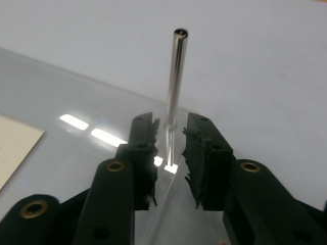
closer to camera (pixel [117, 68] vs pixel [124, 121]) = pixel [124, 121]
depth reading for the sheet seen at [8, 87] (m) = 0.17
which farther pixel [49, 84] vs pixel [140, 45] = pixel [140, 45]
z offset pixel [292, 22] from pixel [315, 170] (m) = 0.08
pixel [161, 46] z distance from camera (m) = 0.20
